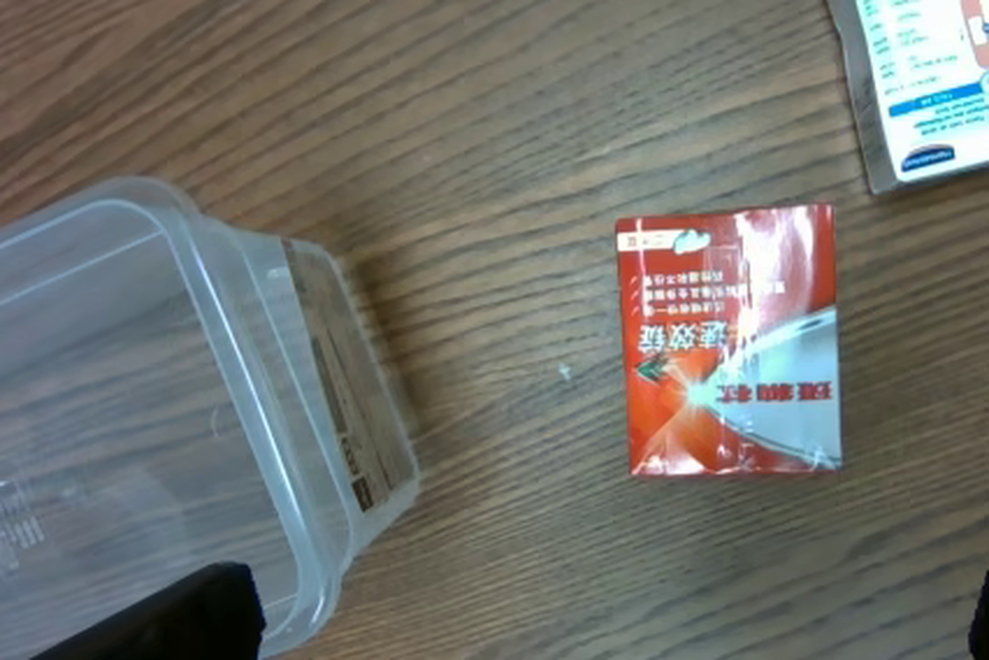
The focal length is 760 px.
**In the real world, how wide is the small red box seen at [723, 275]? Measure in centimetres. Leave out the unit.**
6.8

